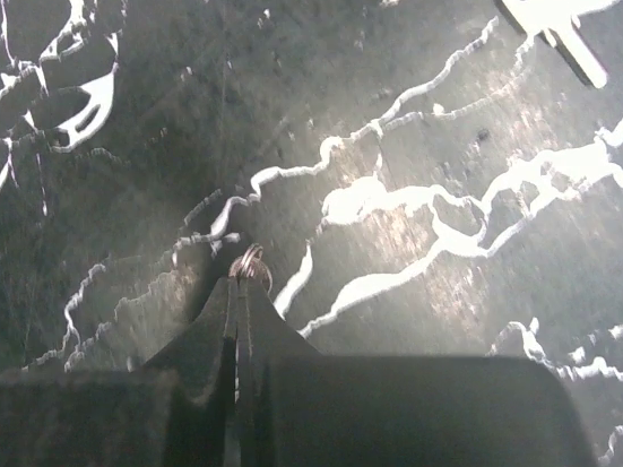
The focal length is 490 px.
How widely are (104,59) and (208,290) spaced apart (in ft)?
0.26

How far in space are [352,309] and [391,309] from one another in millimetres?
13

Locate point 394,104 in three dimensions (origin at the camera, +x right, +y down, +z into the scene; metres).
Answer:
(0.025, -0.040, 0.156)

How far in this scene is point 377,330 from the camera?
0.16m

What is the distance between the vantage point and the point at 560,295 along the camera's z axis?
169 mm

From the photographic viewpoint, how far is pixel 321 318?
16.2cm

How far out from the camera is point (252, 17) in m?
0.15

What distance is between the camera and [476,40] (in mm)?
156

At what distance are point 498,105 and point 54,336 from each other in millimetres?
161

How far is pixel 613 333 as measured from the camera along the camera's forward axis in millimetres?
172

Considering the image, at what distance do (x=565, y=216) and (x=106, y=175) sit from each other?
14.6 cm

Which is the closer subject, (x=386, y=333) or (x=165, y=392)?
(x=165, y=392)

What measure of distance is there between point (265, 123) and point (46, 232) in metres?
0.08

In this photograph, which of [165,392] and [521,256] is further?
[521,256]

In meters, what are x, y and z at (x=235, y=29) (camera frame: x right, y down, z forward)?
(-0.024, -0.063, 0.148)

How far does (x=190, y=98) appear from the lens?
0.15m

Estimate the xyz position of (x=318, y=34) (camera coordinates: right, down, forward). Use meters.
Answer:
(0.002, -0.061, 0.151)

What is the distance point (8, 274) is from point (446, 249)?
0.14 meters

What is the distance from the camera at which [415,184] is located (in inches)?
6.29

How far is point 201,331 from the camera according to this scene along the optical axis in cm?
9.6

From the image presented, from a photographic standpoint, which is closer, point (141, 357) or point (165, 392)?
point (165, 392)
